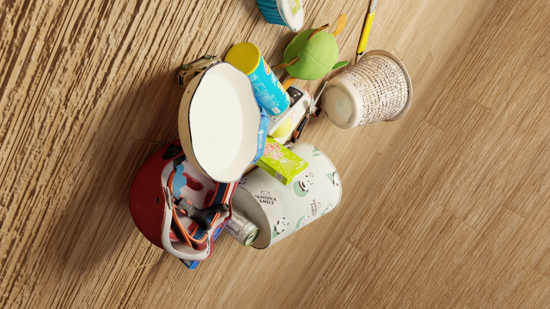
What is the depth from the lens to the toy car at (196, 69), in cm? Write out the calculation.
Edge pixels: (179, 85), (217, 55)
Actual size parallel to the image plane: about 8.5 cm
Size in pixels = sqrt((217 - 179)^2 + (85 - 55)^2) = 48 px
Focal length: about 390 px
Depth = focal length * actual size / size in pixels = 390 * 8.5 / 48 = 69.1 cm
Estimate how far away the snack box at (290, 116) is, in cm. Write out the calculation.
Edge pixels: (303, 89), (273, 137)
Actual size parallel to the image plane: about 15.5 cm
Size in pixels = sqrt((303 - 273)^2 + (137 - 89)^2) = 57 px
Depth = focal length * actual size / size in pixels = 390 * 15.5 / 57 = 106.1 cm
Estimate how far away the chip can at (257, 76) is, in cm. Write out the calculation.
Edge pixels: (233, 45), (284, 111)
Actual size parallel to the image plane: about 17.4 cm
Size in pixels = sqrt((284 - 233)^2 + (111 - 45)^2) = 83 px
Depth = focal length * actual size / size in pixels = 390 * 17.4 / 83 = 81.8 cm
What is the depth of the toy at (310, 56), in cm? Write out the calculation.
Edge pixels: (344, 14), (285, 89)
Actual size parallel to the image plane: about 22.0 cm
Size in pixels = sqrt((344 - 285)^2 + (89 - 14)^2) = 95 px
Depth = focal length * actual size / size in pixels = 390 * 22.0 / 95 = 90.3 cm
